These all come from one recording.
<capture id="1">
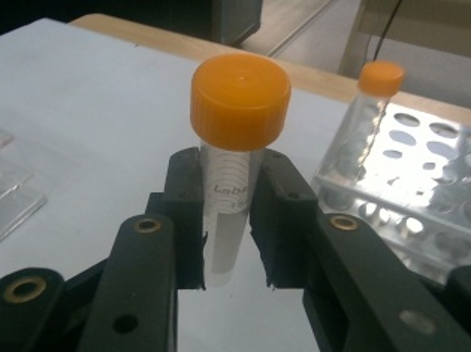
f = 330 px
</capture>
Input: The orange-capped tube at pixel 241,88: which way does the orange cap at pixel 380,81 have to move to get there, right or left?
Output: left
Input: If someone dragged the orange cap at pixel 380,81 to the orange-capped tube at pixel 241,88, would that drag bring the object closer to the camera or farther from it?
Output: closer
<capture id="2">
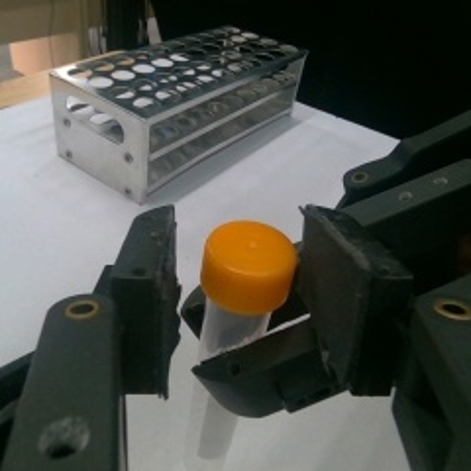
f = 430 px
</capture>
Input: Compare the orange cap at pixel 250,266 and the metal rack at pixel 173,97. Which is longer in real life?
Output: metal rack
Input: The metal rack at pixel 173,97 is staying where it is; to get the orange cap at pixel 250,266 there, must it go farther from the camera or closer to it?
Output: farther
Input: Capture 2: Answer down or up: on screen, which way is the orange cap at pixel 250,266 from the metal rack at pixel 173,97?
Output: down
